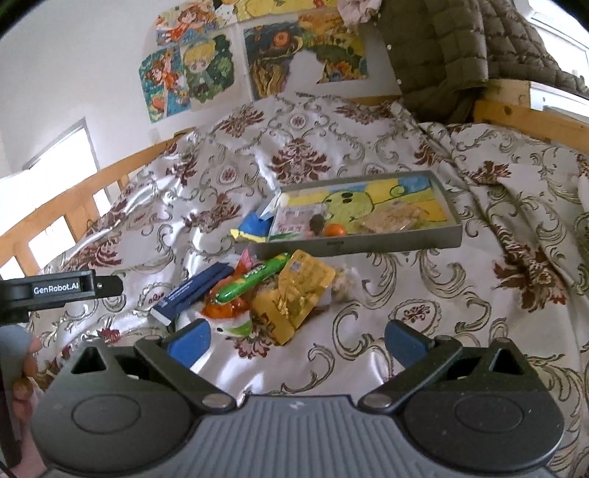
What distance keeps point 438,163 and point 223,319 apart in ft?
1.880

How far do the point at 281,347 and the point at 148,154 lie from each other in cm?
93.5

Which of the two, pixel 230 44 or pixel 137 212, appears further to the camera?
pixel 230 44

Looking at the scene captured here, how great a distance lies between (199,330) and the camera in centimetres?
11.1

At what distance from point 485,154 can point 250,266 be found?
553mm

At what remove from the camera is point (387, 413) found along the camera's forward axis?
5.1 centimetres

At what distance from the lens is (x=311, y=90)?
1.076 m

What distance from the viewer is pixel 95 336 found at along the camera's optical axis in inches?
10.83

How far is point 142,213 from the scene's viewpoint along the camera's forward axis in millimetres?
571

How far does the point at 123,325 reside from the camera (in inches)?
12.07

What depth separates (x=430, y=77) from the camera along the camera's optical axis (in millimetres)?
673

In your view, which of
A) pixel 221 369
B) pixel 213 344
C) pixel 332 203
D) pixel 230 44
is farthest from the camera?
pixel 230 44

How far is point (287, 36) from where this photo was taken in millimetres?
934

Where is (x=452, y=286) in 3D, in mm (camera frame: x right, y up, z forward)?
(187, -38, 292)

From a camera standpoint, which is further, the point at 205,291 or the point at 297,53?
the point at 297,53

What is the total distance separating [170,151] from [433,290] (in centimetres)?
98.8

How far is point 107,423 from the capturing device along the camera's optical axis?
0.126ft

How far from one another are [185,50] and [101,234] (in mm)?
1041

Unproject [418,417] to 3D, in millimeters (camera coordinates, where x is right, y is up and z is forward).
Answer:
(26, -35, 46)

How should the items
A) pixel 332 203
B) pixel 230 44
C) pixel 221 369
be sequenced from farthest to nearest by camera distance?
pixel 230 44
pixel 332 203
pixel 221 369

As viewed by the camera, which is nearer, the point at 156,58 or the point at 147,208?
the point at 147,208

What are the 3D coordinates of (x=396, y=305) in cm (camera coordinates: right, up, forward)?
(11.5, -5.9, 30.2)

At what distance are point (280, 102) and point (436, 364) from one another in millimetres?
960
